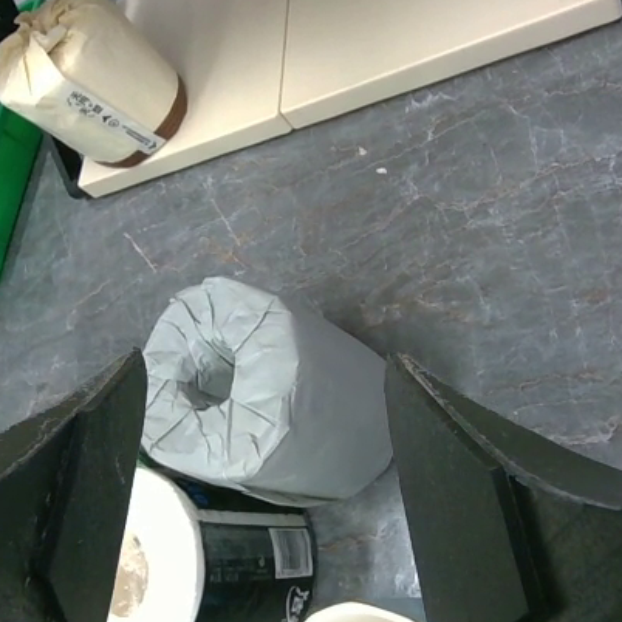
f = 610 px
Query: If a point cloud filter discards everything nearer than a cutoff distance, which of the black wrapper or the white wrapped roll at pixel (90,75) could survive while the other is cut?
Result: the white wrapped roll
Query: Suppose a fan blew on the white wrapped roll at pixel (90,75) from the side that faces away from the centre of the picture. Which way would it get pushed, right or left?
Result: right
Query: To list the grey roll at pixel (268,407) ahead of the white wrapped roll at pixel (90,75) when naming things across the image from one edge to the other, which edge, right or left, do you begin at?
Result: right
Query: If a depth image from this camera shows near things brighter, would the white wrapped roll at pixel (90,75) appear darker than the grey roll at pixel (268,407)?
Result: yes
